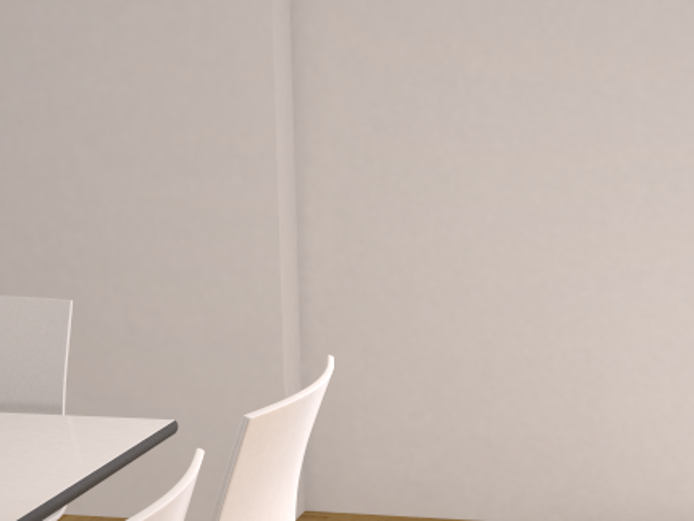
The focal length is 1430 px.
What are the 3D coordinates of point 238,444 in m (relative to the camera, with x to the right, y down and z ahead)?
(-0.16, 0.28, 2.15)

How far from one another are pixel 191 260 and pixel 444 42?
1.03 metres

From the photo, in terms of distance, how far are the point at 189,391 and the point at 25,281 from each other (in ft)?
2.13

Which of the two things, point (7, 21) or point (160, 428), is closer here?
point (160, 428)

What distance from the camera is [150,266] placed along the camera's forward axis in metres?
4.55

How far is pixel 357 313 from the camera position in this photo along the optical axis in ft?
15.0

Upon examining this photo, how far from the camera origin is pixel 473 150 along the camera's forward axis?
442 centimetres

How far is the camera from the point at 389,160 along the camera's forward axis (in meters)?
4.49

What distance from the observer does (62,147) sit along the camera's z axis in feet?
15.0

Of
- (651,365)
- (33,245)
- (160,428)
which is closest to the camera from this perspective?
(160,428)

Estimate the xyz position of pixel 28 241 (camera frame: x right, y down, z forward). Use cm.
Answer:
(-102, -6, 465)

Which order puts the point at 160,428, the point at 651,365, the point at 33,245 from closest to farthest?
the point at 160,428
the point at 651,365
the point at 33,245

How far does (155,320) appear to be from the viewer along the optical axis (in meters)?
4.57

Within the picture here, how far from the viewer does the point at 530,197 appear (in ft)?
14.4

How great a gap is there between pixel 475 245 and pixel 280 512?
214 cm

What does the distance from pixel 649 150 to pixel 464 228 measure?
61 centimetres

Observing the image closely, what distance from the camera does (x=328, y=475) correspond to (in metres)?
4.68

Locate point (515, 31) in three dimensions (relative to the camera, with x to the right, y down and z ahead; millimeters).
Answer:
(507, -685, 4335)

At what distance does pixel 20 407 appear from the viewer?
10.8 ft

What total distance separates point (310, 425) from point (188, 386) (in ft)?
7.14

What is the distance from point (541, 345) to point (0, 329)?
5.84 ft

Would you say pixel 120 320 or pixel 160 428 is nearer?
pixel 160 428
